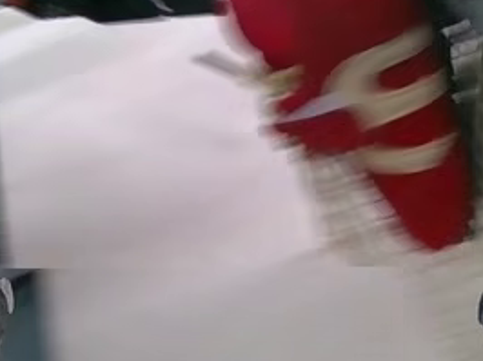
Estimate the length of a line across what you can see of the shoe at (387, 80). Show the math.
Actual span ≈ 6.4 cm
Opposite edges: (278, 131), (449, 53)
Span in the image = √((449 - 278)² + (131 - 53)²) = 188 px
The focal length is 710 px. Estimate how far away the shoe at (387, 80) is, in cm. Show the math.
Distance from the camera = focal length × actual span / span in the image = 710 × 6.4 / 188 = 24.2 cm
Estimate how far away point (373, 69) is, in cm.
23.5
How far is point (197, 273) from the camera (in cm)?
40.1
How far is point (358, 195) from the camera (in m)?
0.312
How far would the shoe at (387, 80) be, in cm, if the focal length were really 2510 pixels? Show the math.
Distance from the camera = focal length × actual span / span in the image = 2510 × 6.4 / 188 = 85.4 cm
